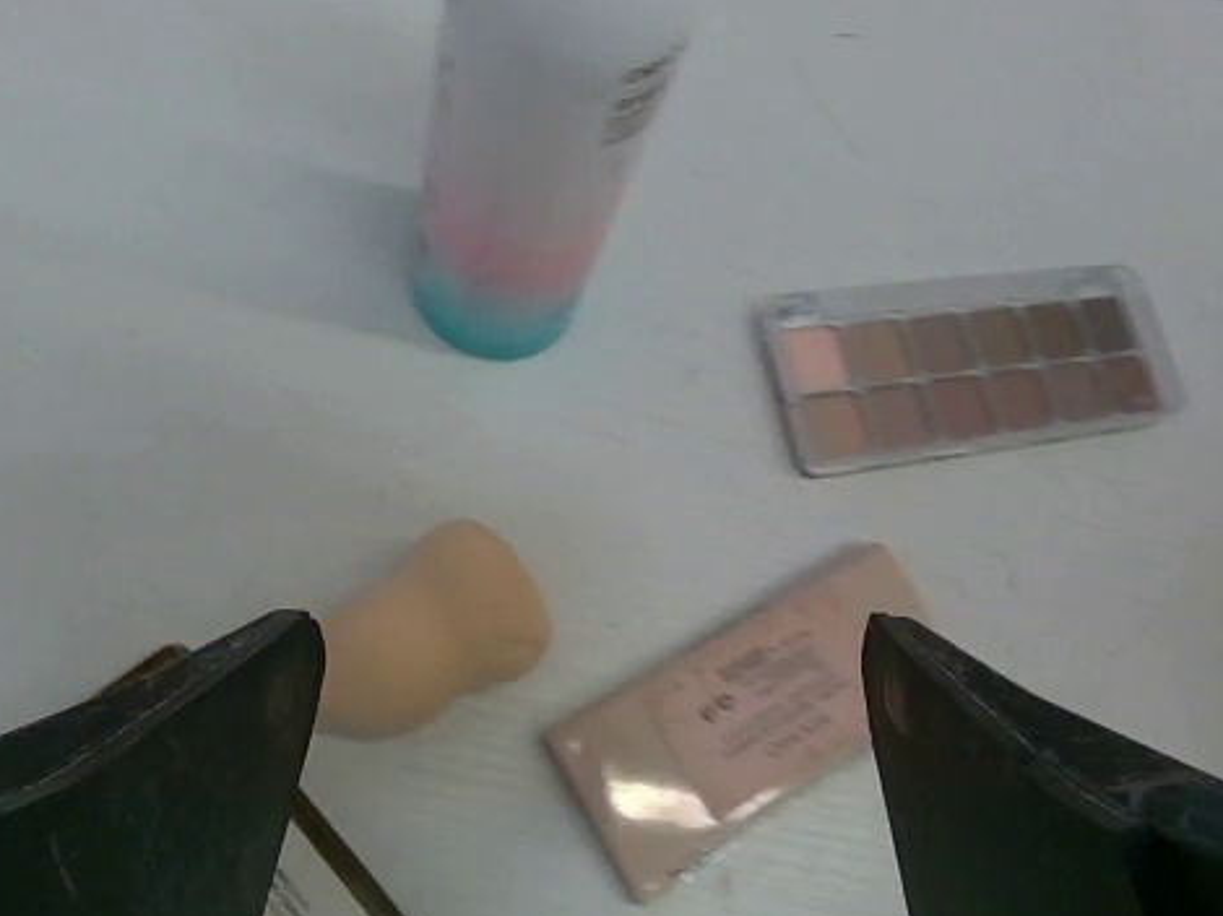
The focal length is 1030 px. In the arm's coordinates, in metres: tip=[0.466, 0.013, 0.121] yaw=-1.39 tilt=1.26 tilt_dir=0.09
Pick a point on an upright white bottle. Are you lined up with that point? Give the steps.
Upright white bottle: at (552, 126)
Where the gripper would land if it went straight down: (488, 745)
Error right in the image ≈ -0.007 m, after correcting for the viewing angle (in raw pixels, the point is right of the landing spot)
Error up in the image ≈ 0.095 m
Image right, in the arm's axes = (cos(yaw), sin(yaw)) = (cos(-1.39), sin(-1.39)) = (0.180, -0.984)
Image up, in the arm's axes = (-sin(yaw), cos(yaw)) = (0.984, 0.180)
Move = error right × image right + error up × image up = -0.007 × (0.180, -0.984) + 0.095 × (0.984, 0.180) = (0.092, 0.024) m
Target = tip + move = (0.466, 0.013) + (0.092, 0.024) = (0.558, 0.037) m
Length of the move = √(0.092² + 0.024²) = 0.095 m
Lined up (within 0.02 m)? 0.095 ≥ 0.02, so no
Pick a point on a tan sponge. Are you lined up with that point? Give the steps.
Tan sponge: at (430, 633)
Where the gripper would land if it went straight down: (488, 745)
Error right in the image ≈ -0.017 m
Error up in the image ≈ 0.018 m
Image right, in the arm's axes = (cos(yaw), sin(yaw)) = (cos(-1.39), sin(-1.39)) = (0.180, -0.984)
Image up, in the arm's axes = (-sin(yaw), cos(yaw)) = (0.984, 0.180)
Move = error right × image right + error up × image up = -0.017 × (0.180, -0.984) + 0.018 × (0.984, 0.180) = (0.015, 0.020) m
Target = tip + move = (0.466, 0.013) + (0.015, 0.020) = (0.481, 0.033) m
Length of the move = √(0.015² + 0.020²) = 0.025 m
Lined up (within 0.02 m)? 0.025 ≥ 0.02, so no
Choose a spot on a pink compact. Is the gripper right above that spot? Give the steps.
Pink compact: at (745, 714)
Where the gripper would land if it went straight down: (488, 745)
Error right in the image ≈ 0.061 m
Error up in the image ≈ 0.008 m
Image right, in the arm's axes = (cos(yaw), sin(yaw)) = (cos(-1.39), sin(-1.39)) = (0.180, -0.984)
Image up, in the arm's axes = (-sin(yaw), cos(yaw)) = (0.984, 0.180)
Move = error right × image right + error up × image up = 0.061 × (0.180, -0.984) + 0.008 × (0.984, 0.180) = (0.019, -0.059) m
Target = tip + move = (0.466, 0.013) + (0.019, -0.059) = (0.485, -0.046) m
Length of the move = √(0.019² + (-0.059)²) = 0.062 m
Lined up (within 0.02 m)? 0.062 ≥ 0.02, so no
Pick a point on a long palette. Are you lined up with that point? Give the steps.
Long palette: at (969, 365)
Where the gripper would land if it went straight down: (488, 745)
Error right in the image ≈ 0.137 m
Error up in the image ≈ 0.116 m
Image right, in the arm's axes = (cos(yaw), sin(yaw)) = (cos(-1.39), sin(-1.39)) = (0.180, -0.984)
Image up, in the arm's axes = (-sin(yaw), cos(yaw)) = (0.984, 0.180)
Move = error right × image right + error up × image up = 0.137 × (0.180, -0.984) + 0.116 × (0.984, 0.180) = (0.139, -0.114) m
Target = tip + move = (0.466, 0.013) + (0.139, -0.114) = (0.605, -0.101) m
Length of the move = √(0.139² + (-0.114)²) = 0.180 m
Lined up (within 0.02 m)? 0.180 ≥ 0.02, so no
